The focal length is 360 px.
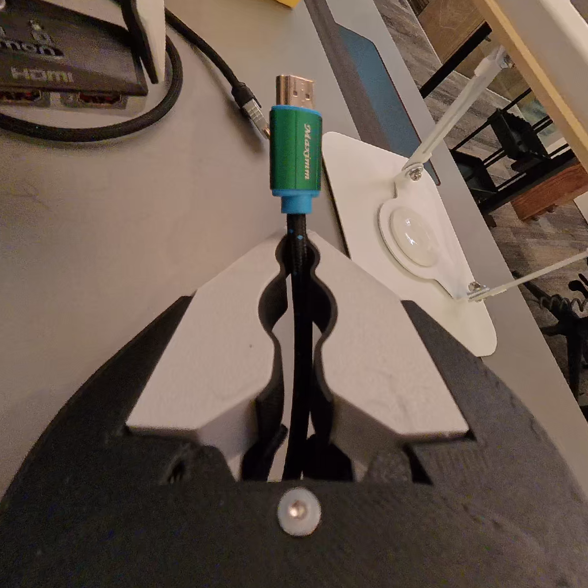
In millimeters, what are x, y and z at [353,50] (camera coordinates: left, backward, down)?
(-78, -445, -322)

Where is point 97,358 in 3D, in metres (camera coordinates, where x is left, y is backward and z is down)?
(0.091, -0.169, 0.029)

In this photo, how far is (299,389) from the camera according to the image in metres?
0.114

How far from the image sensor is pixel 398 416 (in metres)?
0.068

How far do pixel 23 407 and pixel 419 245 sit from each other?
0.988 ft

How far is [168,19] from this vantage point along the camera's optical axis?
0.902 ft

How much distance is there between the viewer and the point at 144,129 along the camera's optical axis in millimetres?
229

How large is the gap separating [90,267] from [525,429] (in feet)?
0.619

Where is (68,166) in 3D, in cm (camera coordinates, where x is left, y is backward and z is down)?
(12.5, -19.4, -7.1)

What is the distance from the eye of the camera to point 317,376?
0.249ft

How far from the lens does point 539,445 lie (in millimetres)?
64

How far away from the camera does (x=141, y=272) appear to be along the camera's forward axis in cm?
19.3

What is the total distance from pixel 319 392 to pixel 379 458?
0.69 inches

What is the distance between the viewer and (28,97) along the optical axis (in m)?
0.118

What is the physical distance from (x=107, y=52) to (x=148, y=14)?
0.93 inches

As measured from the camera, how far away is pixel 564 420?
0.357 metres
